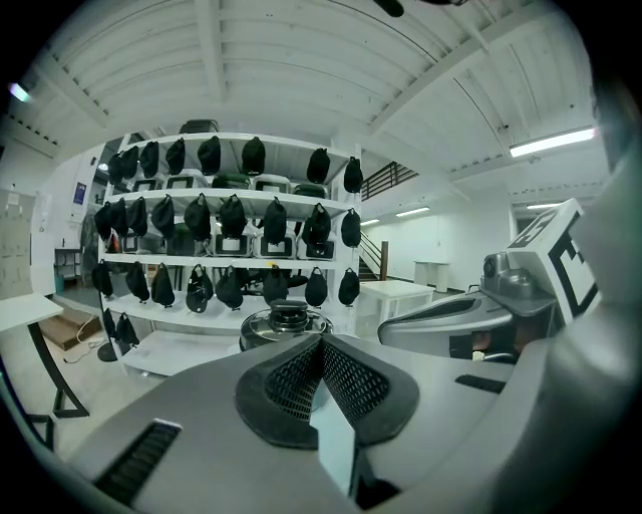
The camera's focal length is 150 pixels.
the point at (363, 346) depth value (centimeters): 8.1
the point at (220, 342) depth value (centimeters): 121.3
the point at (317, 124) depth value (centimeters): 153.6
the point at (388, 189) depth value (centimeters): 375.0
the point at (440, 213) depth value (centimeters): 336.2
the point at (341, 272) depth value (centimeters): 140.5
